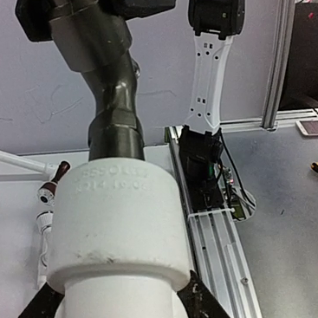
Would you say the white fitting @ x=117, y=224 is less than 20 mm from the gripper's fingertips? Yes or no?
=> no
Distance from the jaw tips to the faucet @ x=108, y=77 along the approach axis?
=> 5.0 cm
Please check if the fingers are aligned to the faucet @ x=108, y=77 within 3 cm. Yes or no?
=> no
